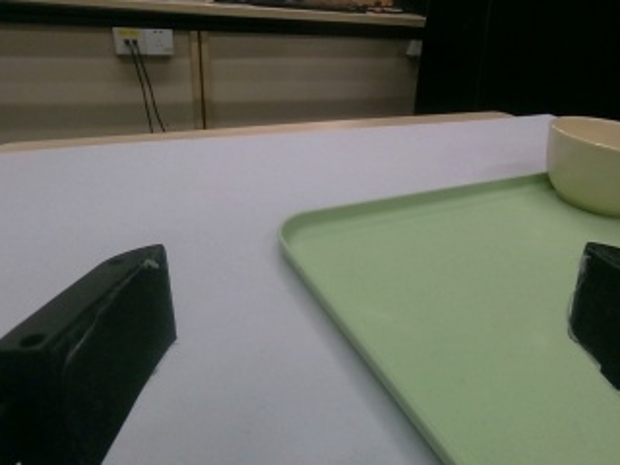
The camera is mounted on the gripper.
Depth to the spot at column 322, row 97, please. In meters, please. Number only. 1.731
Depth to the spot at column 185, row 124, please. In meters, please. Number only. 1.563
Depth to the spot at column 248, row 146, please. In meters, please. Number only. 0.464
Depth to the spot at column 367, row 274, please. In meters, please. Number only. 0.270
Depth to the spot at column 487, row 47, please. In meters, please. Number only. 1.211
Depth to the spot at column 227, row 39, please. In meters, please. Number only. 1.484
